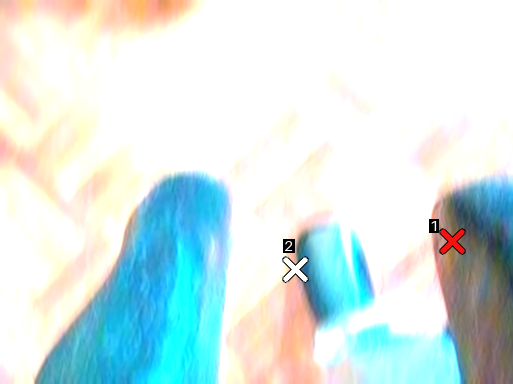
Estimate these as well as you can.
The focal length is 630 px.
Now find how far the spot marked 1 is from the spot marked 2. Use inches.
22.7 inches

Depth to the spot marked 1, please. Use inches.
3.7 inches

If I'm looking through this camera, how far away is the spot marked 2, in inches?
26.3 inches

